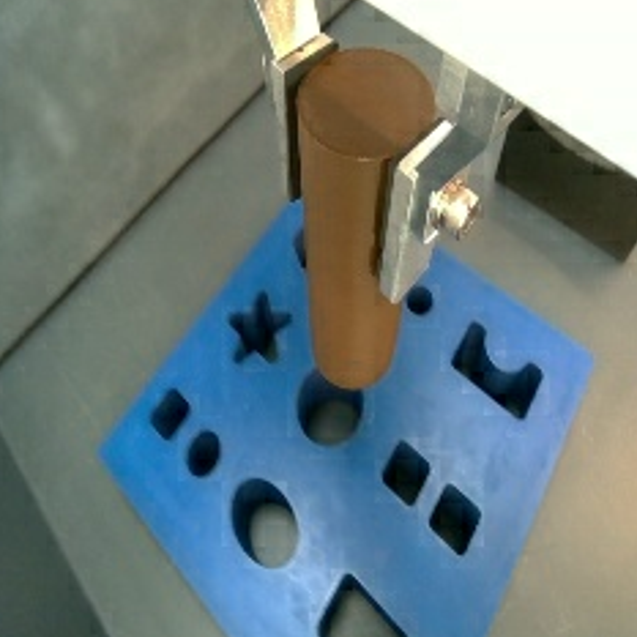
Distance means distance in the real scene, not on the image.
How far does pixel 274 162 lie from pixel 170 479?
25.9 centimetres

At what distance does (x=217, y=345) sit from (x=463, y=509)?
178 mm

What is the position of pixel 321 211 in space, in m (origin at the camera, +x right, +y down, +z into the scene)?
(0.001, -0.025, 0.134)

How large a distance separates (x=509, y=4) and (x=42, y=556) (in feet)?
1.136

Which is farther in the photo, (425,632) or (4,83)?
(4,83)

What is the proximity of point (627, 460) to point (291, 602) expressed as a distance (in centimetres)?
23.7

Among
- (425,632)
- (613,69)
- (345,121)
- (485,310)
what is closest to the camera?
(613,69)

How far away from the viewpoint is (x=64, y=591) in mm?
281

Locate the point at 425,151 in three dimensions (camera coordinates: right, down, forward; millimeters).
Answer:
(28, -33, 111)

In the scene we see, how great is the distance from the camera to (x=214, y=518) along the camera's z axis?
25.3 centimetres

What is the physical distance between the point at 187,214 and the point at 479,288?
27.5 centimetres

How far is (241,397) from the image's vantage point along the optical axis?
0.281 metres

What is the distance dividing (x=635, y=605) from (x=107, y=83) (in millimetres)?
506

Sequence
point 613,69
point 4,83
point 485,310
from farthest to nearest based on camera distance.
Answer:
1. point 4,83
2. point 485,310
3. point 613,69

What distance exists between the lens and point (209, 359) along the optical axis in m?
0.294

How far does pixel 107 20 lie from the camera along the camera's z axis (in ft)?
1.283

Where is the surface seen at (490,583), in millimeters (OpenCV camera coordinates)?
(91, 105, 225)

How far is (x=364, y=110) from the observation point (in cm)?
12.6

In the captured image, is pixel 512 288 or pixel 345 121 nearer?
pixel 345 121

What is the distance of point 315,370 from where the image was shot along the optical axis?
0.286m

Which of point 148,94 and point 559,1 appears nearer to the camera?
point 559,1

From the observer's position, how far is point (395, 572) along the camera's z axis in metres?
0.232

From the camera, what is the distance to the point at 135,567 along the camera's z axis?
29.5 cm
